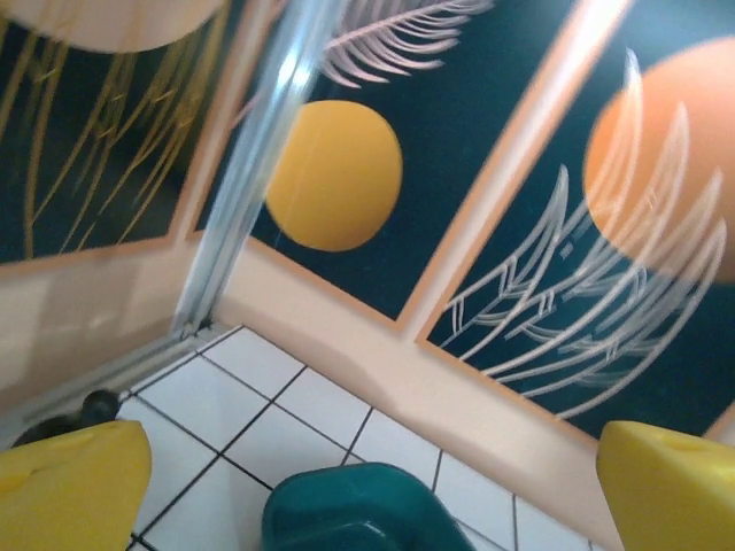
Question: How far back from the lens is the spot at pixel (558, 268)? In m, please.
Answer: 0.489 meters

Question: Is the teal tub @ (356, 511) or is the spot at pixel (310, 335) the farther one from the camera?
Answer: the spot at pixel (310, 335)

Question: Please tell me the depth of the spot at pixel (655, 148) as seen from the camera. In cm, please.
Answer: 44.0 centimeters

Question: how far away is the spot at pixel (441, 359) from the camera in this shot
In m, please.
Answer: 0.547 meters

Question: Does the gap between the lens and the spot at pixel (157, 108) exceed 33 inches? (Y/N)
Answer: N

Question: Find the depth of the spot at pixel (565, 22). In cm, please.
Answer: 43.3 centimeters

